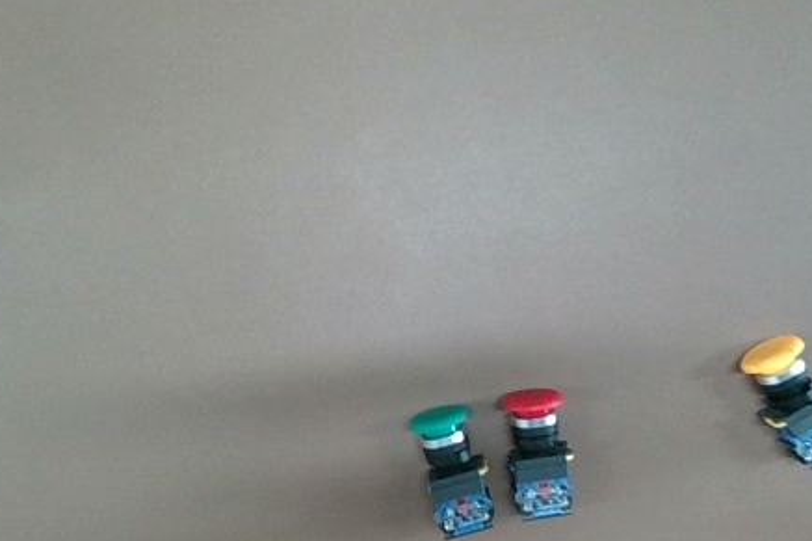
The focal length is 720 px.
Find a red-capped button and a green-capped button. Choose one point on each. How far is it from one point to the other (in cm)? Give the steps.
Red-capped button: pixel (524, 404), depth ≈ 44.6 cm
Green-capped button: pixel (437, 422), depth ≈ 44.5 cm
Difference in the image plane ≈ 5.5 cm
Depth difference = 44.6 - 44.5 = 0.1 cm
Straight-line distance = √(difference in the image plane² + depth difference²) = √(5.5² + 0.1²) = 5.5 cm
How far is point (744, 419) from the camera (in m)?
0.474
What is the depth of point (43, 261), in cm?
44.9
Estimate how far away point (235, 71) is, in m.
0.437
